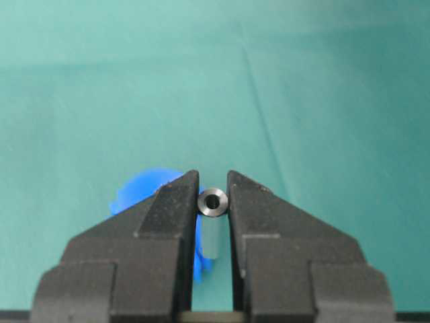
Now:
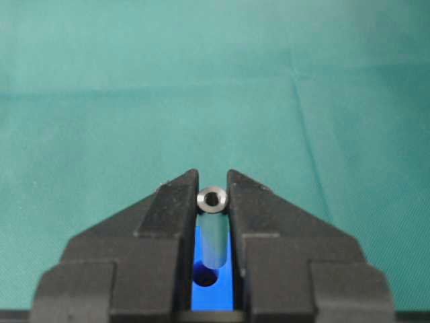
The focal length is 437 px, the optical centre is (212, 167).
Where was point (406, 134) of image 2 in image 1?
[347, 92]
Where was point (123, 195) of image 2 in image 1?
[91, 158]
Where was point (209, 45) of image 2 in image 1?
[166, 20]
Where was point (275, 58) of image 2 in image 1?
[227, 30]
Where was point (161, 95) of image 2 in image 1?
[123, 68]
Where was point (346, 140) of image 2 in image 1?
[293, 99]
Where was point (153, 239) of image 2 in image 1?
on the gripper
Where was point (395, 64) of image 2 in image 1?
[337, 31]
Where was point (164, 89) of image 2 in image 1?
[125, 62]
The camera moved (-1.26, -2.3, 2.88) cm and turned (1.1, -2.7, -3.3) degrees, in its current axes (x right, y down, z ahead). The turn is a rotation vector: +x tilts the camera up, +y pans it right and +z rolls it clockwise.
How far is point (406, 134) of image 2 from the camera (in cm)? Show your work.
Same point in image 1: (347, 92)
Lens distortion: small
With the camera's turn undone = (347, 92) rotated by (-1.1, 2.7, 3.3) degrees = (373, 108)
Shift in x = 373 − 406 = -33 px
Pixels from centre = 373 − 212 = 161 px
Depth = (focal length × move right − pixels from centre × move ahead) ÷ shift = (437 × (-1.26) − 161 × 2.88) ÷ (-33) = (-550.62 − 463.68) ÷ (-33) = -1014.3 ÷ (-33) = 30.7 cm
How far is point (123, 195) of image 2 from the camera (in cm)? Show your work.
Same point in image 1: (91, 158)
Lens distortion: small
With the camera's turn undone = (91, 158) rotated by (-1.1, 2.7, 3.3) degrees = (113, 160)
Shift in y = 160 − 195 = -35 px
Pixels from centre = 160 − 167 = -7 px
Depth = (focal length × move down − pixels from centre × move ahead) ÷ shift = (437 × (-2.3) − (-7) × 2.88) ÷ (-35) = (-1005.1 − (-20.16)) ÷ (-35) = -984.94 ÷ (-35) = 28.1 cm
